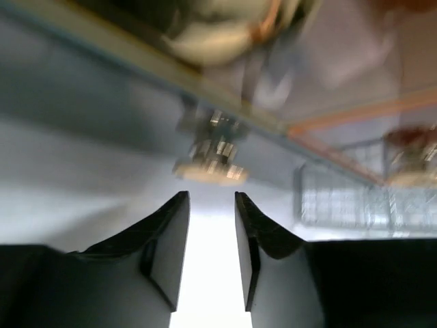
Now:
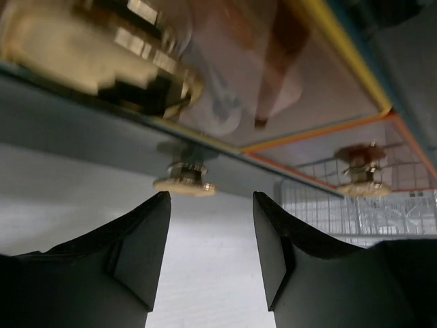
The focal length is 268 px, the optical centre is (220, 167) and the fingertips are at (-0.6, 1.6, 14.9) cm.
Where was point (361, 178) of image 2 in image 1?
[415, 167]
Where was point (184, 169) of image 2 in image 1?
[211, 148]
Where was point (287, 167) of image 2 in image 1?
[329, 149]
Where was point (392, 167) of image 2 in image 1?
out of view
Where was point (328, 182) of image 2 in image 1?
[368, 168]
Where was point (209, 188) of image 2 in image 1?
[234, 177]
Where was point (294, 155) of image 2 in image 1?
[341, 135]
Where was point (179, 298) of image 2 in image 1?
[199, 294]
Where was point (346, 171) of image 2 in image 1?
[396, 157]
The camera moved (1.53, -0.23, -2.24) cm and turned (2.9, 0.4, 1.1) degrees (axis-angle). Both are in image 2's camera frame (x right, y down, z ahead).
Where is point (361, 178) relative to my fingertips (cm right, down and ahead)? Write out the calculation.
In image 1: (415, 167)
Lens distortion: small
With the camera's turn undone = (415, 167) rotated by (-2.9, -0.4, -1.1) degrees = (412, 177)
Disparity in x = 412 - 361 = 51 px
Pixels from centre = 412 - 220 = 192 px
Depth = (focal length · move right - pixels from centre · move ahead) / disparity = (268 · 1.53 - 192 · (-2.24)) / 51 = (410.04 - (-430.08)) / 51 = 840.12 / 51 = 16.5 cm
Right of the camera = (x - centre x) · depth / focal length = (361 - 220) · 16.5 / 268 = 8.7 cm
Down from the camera = (y - centre y) · depth / focal length = (178 - 167) · 16.5 / 268 = 0.7 cm
Offset = (right, down, depth) - fingertips = (8.7, 0.7, 16.5) - (-0.6, 1.6, 14.9) = (9.3, -0.9, 1.6) cm
Would closing now pinch that exact spot? no
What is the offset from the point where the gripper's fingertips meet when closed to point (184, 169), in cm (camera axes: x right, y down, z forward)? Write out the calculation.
In image 1: (211, 148)
Lens distortion: small
With the camera's turn undone = (211, 148) rotated by (-2.9, -0.4, -1.1) degrees = (209, 162)
Disparity in x = 209 - 184 = 25 px
Pixels from centre = 209 - 220 = -11 px
Depth = (focal length · move right - pixels from centre · move ahead) / disparity = (268 · 1.53 - (-11) · (-2.24)) / 25 = (410.04 - 24.64) / 25 = 385.4 / 25 = 15.4 cm
Right of the camera = (x - centre x) · depth / focal length = (184 - 220) · 15.4 / 268 = -2.1 cm
Down from the camera = (y - centre y) · depth / focal length = (169 - 167) · 15.4 / 268 = 0.1 cm
Offset = (right, down, depth) - fingertips = (-2.1, 0.1, 15.4) - (-0.6, 1.6, 14.9) = (-1.5, -1.5, 0.5) cm
Would closing now pinch that exact spot? maybe
